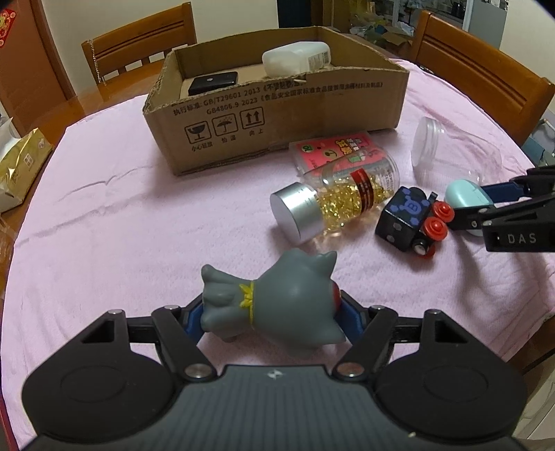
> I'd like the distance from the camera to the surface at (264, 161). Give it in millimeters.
Looks like 236 mm.
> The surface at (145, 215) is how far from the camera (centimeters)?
Somewhere near 21.0 cm.
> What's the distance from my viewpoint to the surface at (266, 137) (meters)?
Looks like 0.225 m.
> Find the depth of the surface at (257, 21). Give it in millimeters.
That's 1508 mm.
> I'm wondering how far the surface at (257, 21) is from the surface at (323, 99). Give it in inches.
Looks like 79.2 in.
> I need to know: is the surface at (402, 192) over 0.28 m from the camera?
nope
